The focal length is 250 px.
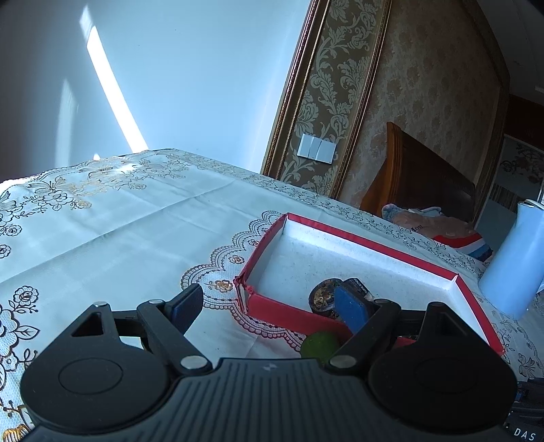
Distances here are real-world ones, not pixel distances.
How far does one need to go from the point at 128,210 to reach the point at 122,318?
27.2 centimetres

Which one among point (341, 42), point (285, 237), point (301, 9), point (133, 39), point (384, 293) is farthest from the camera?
point (341, 42)

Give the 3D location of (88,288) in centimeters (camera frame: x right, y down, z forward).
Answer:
(-15.6, 5.4, 17.6)

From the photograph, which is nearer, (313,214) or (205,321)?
(205,321)

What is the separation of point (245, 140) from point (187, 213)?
612 millimetres

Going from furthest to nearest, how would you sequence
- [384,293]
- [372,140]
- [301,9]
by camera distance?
1. [372,140]
2. [301,9]
3. [384,293]

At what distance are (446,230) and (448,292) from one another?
45.28 inches

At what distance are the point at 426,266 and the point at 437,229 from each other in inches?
40.14

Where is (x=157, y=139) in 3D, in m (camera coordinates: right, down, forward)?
(-0.383, -0.300, 0.784)

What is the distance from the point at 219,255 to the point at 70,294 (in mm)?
170

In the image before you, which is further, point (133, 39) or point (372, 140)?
point (372, 140)

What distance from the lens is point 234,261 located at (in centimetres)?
28.6

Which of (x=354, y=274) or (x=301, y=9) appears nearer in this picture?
(x=354, y=274)

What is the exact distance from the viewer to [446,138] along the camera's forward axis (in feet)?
4.830

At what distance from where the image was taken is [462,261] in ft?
1.735

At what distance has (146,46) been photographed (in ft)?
1.995

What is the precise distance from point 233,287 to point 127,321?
0.519 ft

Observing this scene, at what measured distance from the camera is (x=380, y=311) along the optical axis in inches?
3.49

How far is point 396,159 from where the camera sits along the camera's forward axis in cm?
113.9

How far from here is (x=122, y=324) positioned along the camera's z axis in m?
0.087

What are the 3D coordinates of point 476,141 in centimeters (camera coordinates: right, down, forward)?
(201.2, -82.6, 174.9)

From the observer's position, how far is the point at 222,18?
649 mm

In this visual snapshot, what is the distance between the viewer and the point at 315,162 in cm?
101.0
